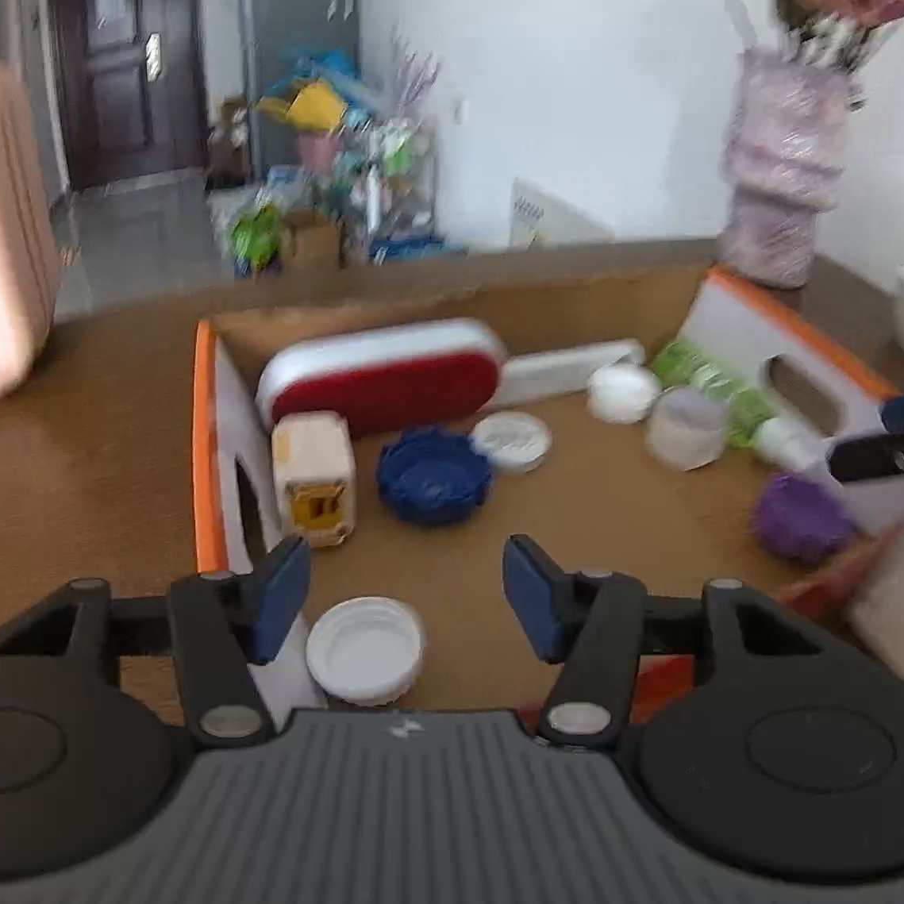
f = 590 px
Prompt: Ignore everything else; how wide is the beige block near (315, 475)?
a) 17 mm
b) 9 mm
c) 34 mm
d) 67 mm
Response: c

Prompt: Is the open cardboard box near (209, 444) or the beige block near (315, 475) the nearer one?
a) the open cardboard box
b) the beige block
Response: a

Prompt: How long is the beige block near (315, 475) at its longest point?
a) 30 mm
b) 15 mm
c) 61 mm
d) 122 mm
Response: c

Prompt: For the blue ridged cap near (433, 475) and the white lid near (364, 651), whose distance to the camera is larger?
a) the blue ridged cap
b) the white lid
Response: a

